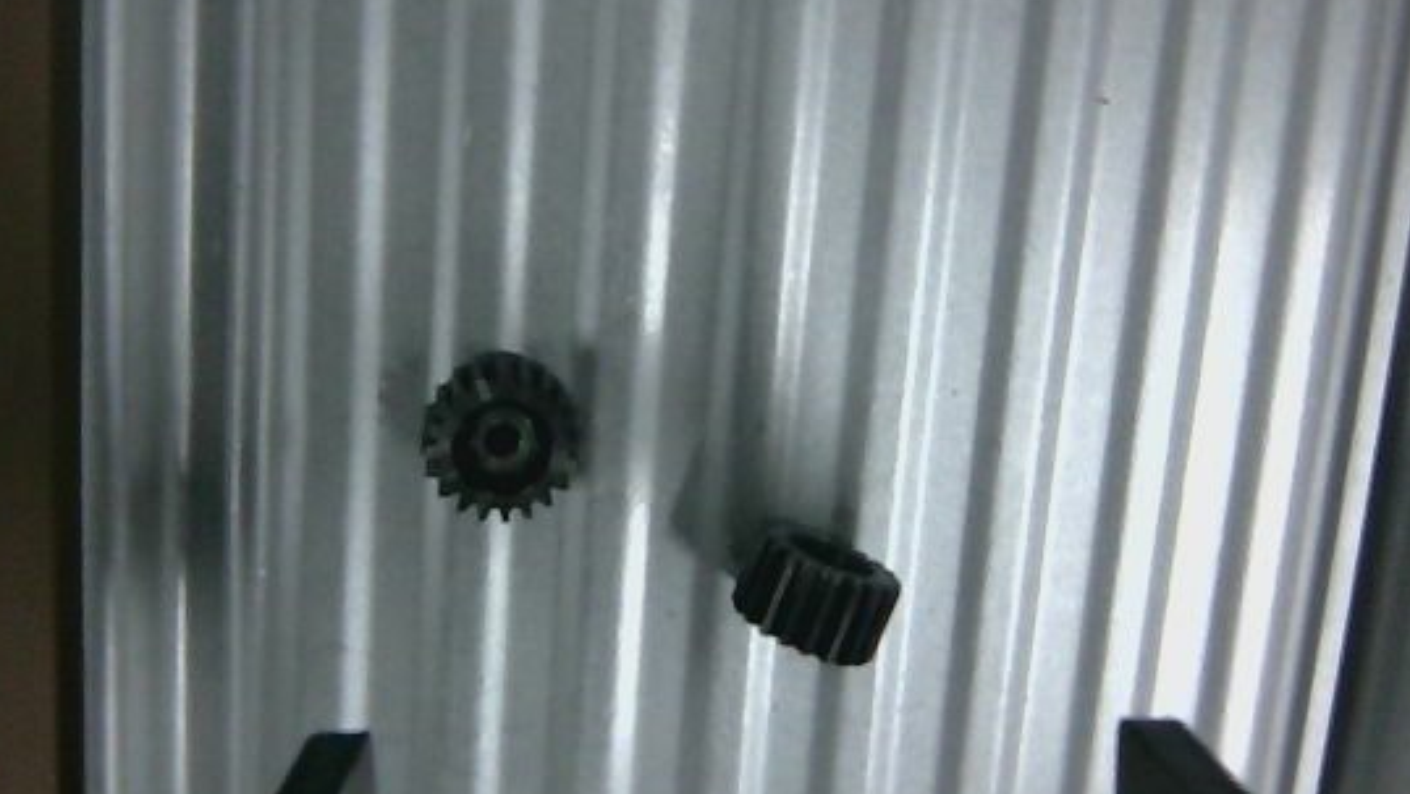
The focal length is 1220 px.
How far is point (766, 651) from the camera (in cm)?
18.6
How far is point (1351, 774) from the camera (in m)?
0.20
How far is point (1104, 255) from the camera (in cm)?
17.9
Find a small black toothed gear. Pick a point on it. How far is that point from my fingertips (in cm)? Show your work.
Where the fingertips would meet: at (737, 753), depth ≈ 16.0 cm
Small black toothed gear: at (499, 431), depth ≈ 16.8 cm
Forward = object depth − fingertip depth = 16.8 − 16.0 = 0.8 cm
Right of the fingertips ≈ -3.2 cm
Down from the fingertips ≈ -4.2 cm
Distance = √(forward² + right² + down²) = √(0.8² + (-3.2)² + (-4.2)²) = 5.3 cm
